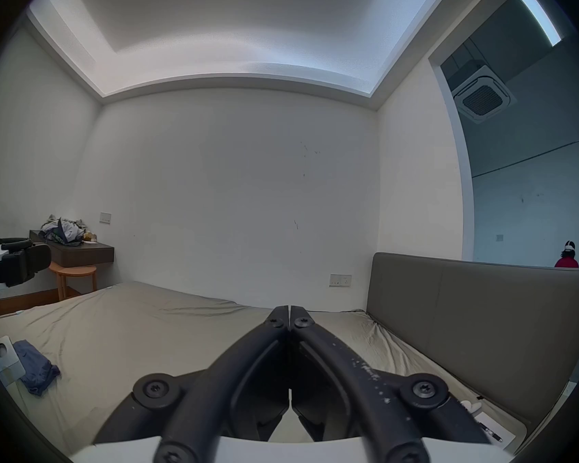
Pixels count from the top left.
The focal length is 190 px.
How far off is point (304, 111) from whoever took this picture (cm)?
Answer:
148.4 cm
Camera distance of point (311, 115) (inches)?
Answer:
58.6 in
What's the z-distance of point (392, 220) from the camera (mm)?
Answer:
1297 mm
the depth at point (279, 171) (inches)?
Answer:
56.8 in
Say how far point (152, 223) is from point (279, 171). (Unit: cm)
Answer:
112.2 cm
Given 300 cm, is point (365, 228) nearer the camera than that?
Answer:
yes
